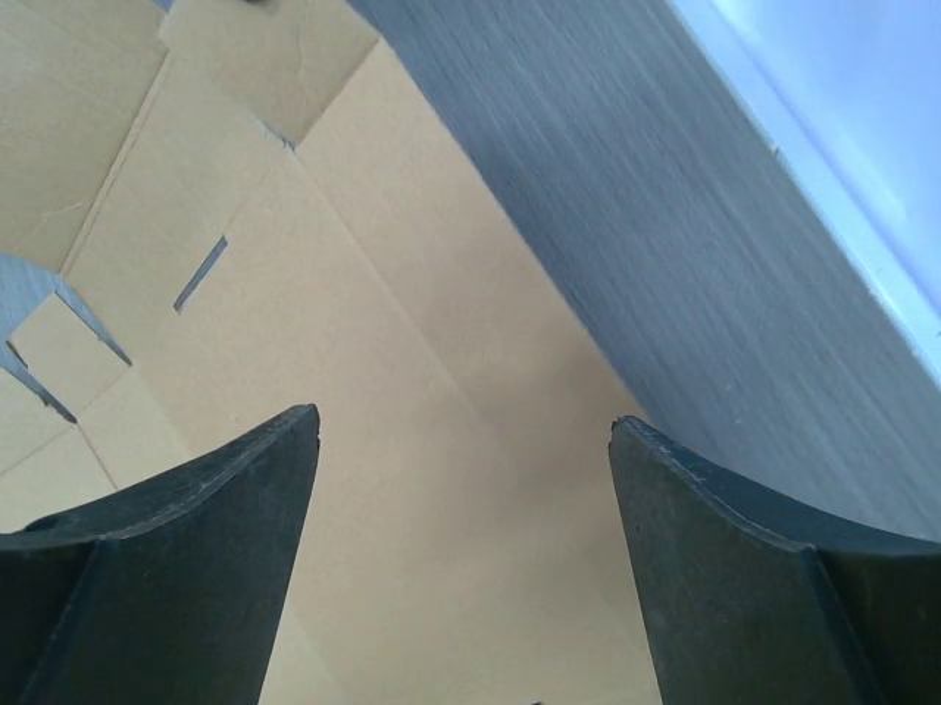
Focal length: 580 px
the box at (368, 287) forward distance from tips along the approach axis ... 9.2cm.
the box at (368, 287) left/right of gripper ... Left.
